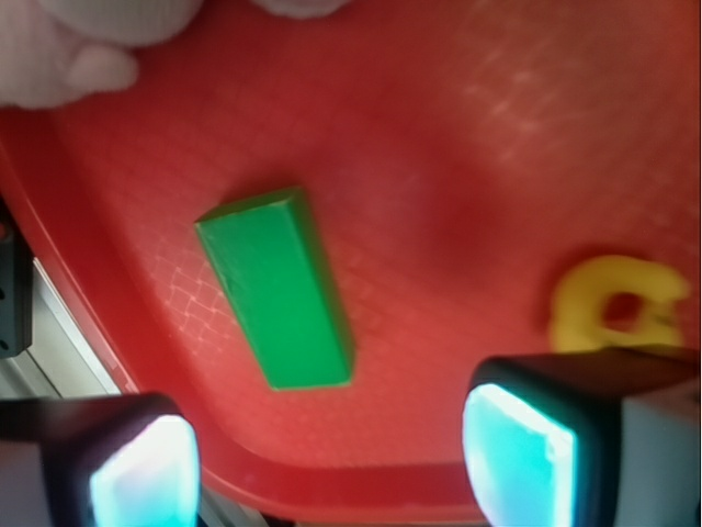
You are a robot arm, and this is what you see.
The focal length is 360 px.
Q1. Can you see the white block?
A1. no

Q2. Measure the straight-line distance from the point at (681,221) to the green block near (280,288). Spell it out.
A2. one hundred ten millimetres

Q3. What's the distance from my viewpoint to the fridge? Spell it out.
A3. no fridge in view

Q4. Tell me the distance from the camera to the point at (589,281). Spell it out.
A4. ninety-two millimetres

